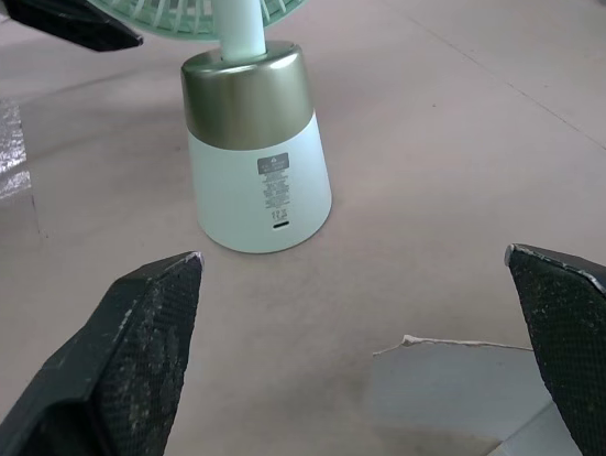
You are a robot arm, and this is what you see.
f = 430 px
Check which of the spot at [91, 99] and the small label at [273, 169] is farther from the camera.
the spot at [91, 99]
The spot at [127, 195] closer than the spot at [147, 10]? Reply YES or NO.
NO
Say which is nearer to the lens: the spot at [86, 335] or the spot at [205, 178].
the spot at [86, 335]
How far does the spot at [91, 99] sit from the small label at [273, 169]?
approx. 23.1 centimeters
How far is the spot at [229, 263] from where the picture was taken?
approx. 23.4 centimeters
